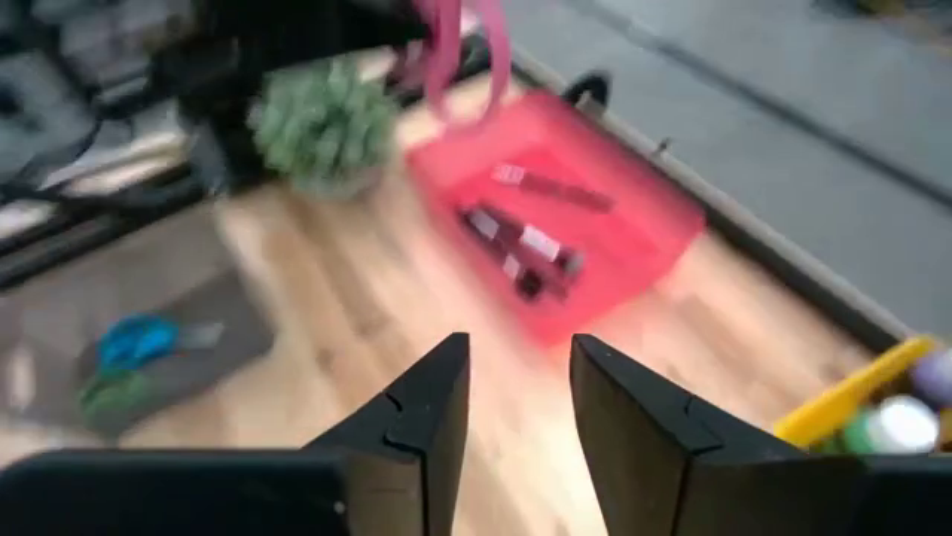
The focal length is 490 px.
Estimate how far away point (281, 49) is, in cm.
19.2
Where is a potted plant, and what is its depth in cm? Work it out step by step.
Position in the image: (322, 116)
Edges: (286, 176), (361, 79)
Apparent size = √((361 − 286)² + (176 − 79)²) = 123 px
Physical size ≈ 12.5 cm
Depth = focal length × physical size / apparent size = 490 × 12.5 / 123 = 49.8 cm
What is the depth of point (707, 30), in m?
2.307
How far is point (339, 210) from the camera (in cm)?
57.0
